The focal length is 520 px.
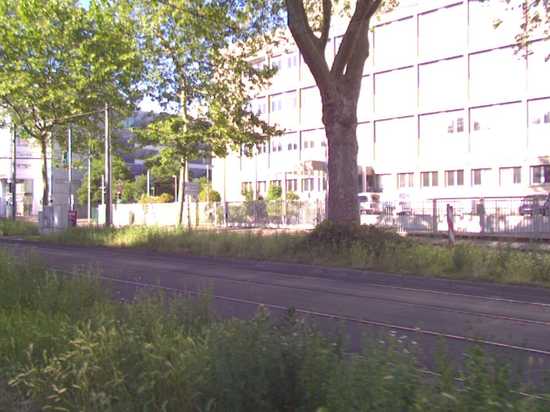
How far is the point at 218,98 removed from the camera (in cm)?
2058

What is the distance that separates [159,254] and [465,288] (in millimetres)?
9757

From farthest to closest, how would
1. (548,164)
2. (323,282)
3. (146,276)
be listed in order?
(548,164) > (146,276) > (323,282)

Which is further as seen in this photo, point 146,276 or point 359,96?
point 359,96

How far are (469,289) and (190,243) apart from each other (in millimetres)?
9480

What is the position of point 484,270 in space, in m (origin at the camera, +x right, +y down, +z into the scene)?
(4.06, 1.22, 10.25)

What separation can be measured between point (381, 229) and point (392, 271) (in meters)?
2.95

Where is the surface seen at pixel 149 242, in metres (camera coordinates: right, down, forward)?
(-4.34, 1.25, 17.86)

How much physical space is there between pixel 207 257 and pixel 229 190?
166 feet

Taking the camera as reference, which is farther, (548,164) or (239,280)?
(548,164)

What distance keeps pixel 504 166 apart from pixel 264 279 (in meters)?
38.0

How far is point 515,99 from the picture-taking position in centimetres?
4322

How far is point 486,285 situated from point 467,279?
20.3 inches

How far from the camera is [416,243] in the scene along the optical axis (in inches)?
563

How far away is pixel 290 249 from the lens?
46.0 ft

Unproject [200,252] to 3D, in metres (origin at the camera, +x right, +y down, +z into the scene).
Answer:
(-2.27, 1.36, 15.70)

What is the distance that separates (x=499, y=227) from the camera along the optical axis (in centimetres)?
2904

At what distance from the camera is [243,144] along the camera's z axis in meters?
26.2

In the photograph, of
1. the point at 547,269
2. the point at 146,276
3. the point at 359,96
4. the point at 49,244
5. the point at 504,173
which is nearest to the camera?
the point at 547,269

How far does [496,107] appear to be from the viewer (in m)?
44.5

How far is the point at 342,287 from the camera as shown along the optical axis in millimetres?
10389

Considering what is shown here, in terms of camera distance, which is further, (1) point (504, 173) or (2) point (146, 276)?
(1) point (504, 173)

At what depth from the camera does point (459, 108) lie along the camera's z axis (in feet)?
152
